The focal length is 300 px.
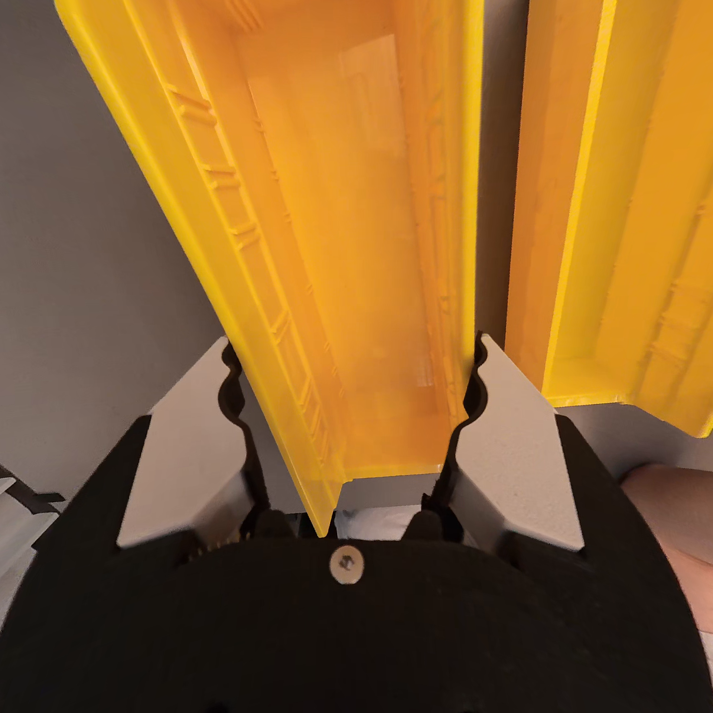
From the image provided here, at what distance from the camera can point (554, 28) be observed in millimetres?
141

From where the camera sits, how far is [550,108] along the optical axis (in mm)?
151

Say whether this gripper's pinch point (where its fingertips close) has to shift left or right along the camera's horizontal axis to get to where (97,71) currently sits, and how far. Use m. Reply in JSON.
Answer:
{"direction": "left", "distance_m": 0.070}

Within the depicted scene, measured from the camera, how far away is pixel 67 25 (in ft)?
0.25

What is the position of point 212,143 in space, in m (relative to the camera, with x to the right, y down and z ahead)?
(-0.059, -0.086, 0.122)

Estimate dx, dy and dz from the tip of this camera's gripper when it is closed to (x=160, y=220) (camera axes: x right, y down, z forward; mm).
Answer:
(-162, -98, 94)

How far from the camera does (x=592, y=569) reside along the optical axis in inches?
2.07

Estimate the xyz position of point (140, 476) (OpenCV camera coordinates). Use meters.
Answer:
(-0.050, 0.028, 0.069)

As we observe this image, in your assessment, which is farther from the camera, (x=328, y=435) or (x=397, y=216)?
(x=328, y=435)

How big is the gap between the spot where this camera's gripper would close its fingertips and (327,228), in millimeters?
83

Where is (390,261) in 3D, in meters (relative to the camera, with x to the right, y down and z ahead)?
(0.023, -0.064, 0.203)

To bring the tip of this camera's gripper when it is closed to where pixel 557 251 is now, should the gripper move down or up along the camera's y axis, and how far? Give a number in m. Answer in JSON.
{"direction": "up", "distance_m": 0.039}

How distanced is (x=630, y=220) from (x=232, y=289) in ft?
0.91

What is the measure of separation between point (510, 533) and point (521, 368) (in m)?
0.20

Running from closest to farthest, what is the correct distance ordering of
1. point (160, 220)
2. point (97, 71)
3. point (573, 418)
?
point (97, 71), point (160, 220), point (573, 418)

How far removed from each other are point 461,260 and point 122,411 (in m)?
0.43

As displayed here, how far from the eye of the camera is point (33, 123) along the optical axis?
21.8cm

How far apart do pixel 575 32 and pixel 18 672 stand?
240mm

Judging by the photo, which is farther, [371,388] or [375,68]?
[371,388]

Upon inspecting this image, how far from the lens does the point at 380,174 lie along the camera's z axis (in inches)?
6.96

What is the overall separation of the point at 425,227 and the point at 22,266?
365 millimetres

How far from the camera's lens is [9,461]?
43.7 cm

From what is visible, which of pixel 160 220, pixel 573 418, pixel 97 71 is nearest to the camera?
pixel 97 71

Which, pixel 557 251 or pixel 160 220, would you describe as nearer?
pixel 557 251

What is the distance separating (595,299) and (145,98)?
0.31 metres

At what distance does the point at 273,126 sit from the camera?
0.546 feet

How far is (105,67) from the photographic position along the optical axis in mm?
81
